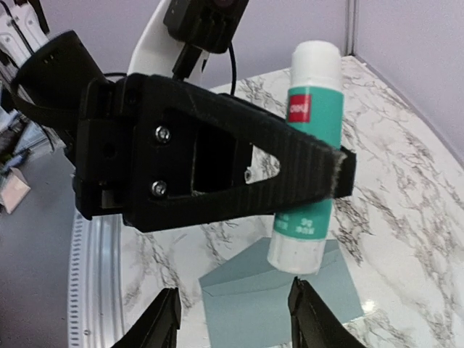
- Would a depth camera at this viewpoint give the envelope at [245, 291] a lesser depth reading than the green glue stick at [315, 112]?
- No.
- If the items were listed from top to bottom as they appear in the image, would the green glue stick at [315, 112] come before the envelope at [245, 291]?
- Yes.
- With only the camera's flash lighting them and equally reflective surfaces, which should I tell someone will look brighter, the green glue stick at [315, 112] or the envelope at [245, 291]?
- The green glue stick.
